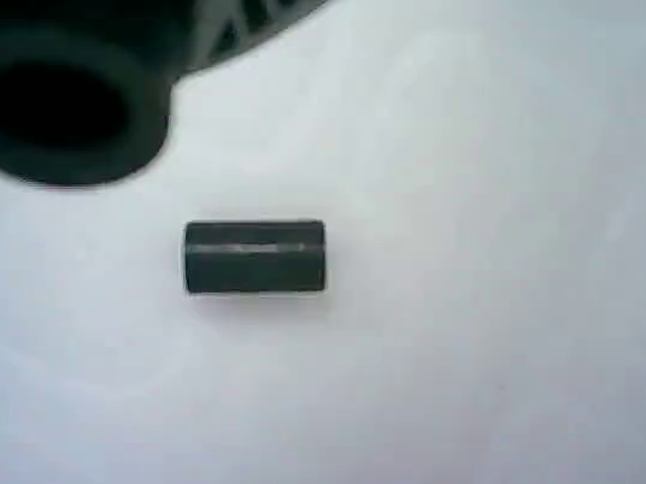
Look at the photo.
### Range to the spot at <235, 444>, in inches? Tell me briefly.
In this image, the depth of the spot at <235, 444> is roughly 11.7 inches.

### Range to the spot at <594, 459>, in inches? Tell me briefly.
In this image, the depth of the spot at <594, 459> is roughly 12.4 inches.

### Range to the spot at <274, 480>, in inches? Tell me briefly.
In this image, the depth of the spot at <274, 480> is roughly 11.7 inches.

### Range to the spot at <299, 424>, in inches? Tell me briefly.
In this image, the depth of the spot at <299, 424> is roughly 11.9 inches.

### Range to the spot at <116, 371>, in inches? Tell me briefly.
In this image, the depth of the spot at <116, 371> is roughly 11.6 inches.

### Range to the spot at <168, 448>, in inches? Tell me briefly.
In this image, the depth of the spot at <168, 448> is roughly 11.5 inches.

